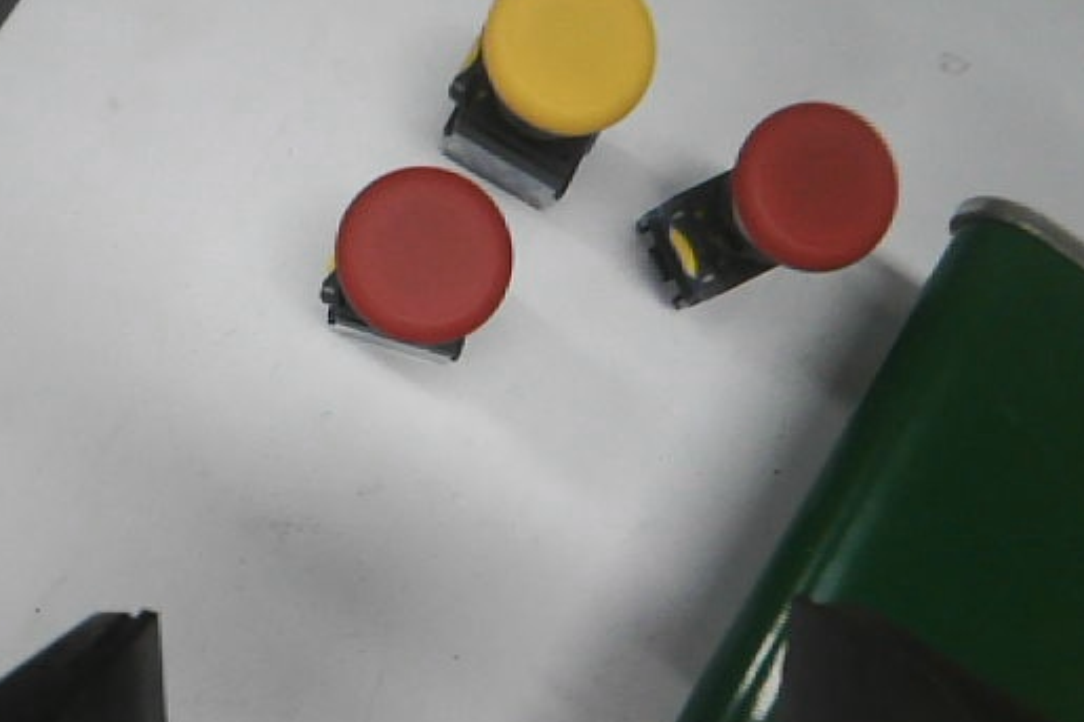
the red button at pixel (422, 241) real width (meters) ... 0.037
line length the yellow button at pixel (567, 43) to the red button at pixel (422, 241) (meters) ... 0.054
the yellow button at pixel (567, 43) camera distance (meters) ... 0.226
